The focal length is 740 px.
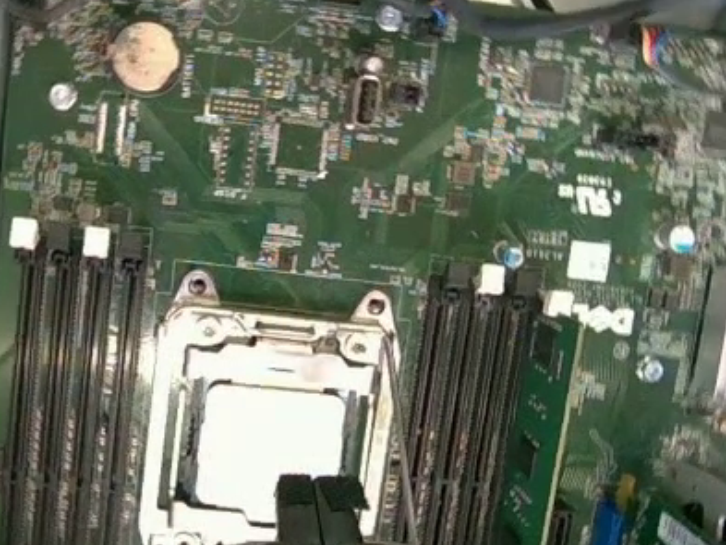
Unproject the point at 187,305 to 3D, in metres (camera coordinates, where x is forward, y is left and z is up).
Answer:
(0.223, 0.054, -0.010)

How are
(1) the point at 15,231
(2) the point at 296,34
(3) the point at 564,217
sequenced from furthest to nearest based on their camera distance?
(3) the point at 564,217 > (2) the point at 296,34 > (1) the point at 15,231

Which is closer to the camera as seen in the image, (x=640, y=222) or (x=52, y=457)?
(x=52, y=457)

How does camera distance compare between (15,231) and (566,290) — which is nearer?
(15,231)

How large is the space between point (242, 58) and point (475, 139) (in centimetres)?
7.6

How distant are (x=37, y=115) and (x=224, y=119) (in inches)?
2.21

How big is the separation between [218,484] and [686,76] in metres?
0.195

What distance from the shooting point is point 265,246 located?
226 mm

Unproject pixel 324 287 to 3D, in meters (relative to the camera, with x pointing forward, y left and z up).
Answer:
(0.232, 0.013, -0.004)

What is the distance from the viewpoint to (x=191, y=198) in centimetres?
22.0

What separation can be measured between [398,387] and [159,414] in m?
0.076

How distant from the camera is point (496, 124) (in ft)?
0.764

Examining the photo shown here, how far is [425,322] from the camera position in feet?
0.775

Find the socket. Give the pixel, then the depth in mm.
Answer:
(270, 418), 227 mm

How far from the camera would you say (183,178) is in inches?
8.60

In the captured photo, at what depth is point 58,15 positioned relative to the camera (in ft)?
0.623

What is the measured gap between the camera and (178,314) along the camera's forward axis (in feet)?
0.729

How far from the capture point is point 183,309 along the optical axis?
0.726ft
